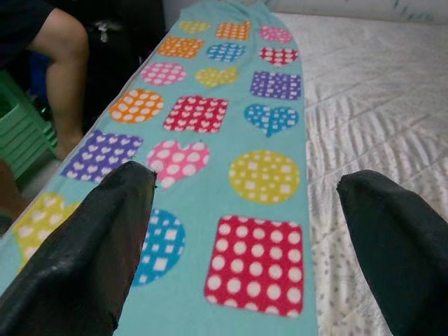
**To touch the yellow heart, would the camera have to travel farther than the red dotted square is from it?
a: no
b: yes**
b: yes

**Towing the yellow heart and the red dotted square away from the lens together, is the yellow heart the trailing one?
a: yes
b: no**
b: no

